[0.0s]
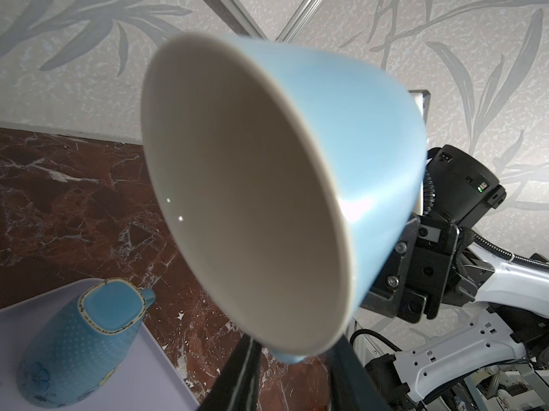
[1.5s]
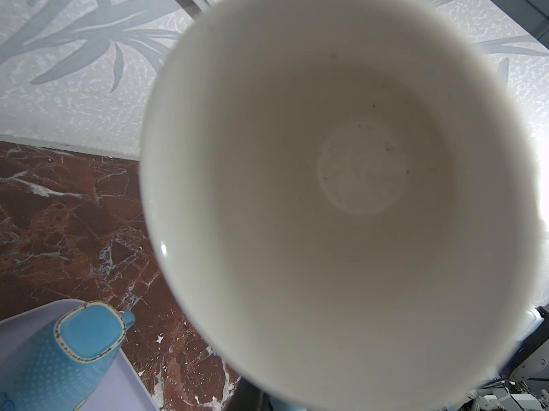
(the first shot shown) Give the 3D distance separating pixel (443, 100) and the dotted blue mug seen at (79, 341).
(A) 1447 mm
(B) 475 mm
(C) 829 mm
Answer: C
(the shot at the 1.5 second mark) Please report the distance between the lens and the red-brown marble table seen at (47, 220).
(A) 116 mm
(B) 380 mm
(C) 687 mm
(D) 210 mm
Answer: B
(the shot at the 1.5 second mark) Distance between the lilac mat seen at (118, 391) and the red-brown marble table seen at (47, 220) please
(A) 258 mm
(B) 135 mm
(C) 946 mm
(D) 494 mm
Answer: A
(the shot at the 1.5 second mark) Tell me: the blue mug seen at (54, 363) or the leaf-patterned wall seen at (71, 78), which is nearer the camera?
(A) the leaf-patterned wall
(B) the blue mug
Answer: B
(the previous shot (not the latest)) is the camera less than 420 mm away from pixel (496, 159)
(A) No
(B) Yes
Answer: A
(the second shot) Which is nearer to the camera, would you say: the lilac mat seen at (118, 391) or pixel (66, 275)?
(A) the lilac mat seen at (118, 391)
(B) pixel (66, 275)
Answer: A
